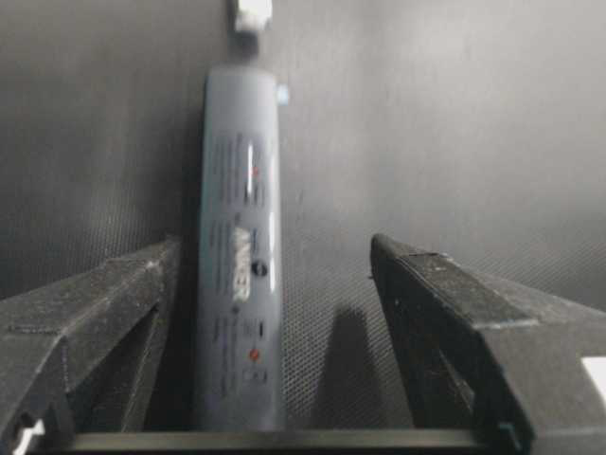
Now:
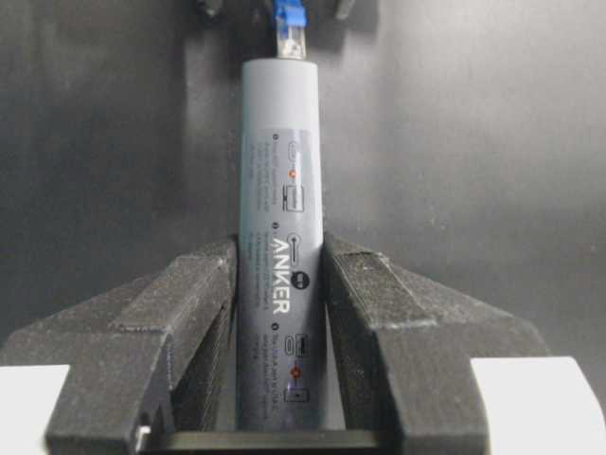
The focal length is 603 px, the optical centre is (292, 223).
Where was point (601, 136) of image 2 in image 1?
out of view
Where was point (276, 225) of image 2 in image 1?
moved
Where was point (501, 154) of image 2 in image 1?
[514, 71]
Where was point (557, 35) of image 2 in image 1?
out of view
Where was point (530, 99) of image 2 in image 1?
[541, 15]
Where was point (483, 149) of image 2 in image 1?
[492, 64]
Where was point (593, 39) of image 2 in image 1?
out of view
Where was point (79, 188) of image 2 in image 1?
out of view
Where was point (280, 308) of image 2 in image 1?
moved
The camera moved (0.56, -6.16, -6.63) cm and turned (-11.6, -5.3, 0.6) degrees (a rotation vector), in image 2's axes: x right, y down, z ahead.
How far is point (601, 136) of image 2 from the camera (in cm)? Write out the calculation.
In image 1: out of view, so can't triangulate
Estimated depth: about 25.1 cm
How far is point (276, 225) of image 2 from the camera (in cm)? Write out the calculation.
In image 1: it moved, so can't triangulate
Estimated depth: about 14.6 cm
